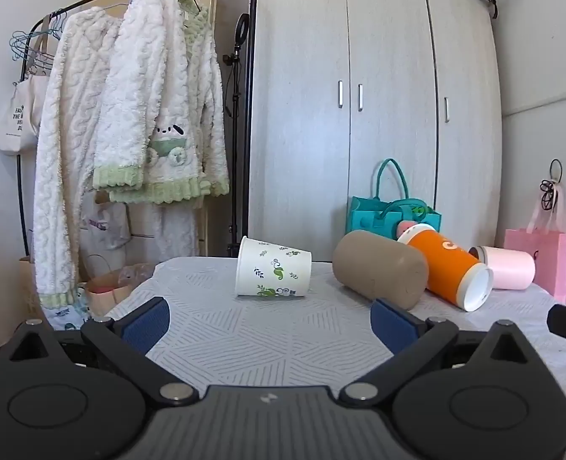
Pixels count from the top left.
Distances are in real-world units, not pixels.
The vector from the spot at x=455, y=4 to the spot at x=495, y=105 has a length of 47 centimetres.
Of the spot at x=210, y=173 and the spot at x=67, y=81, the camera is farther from the spot at x=210, y=173.
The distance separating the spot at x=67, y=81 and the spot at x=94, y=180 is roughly 36 centimetres.
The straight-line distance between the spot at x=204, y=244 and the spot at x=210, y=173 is 34 centimetres.
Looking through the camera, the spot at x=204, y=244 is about 120 centimetres away.
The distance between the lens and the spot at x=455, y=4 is 92 centimetres.
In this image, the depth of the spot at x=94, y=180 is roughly 60 centimetres.
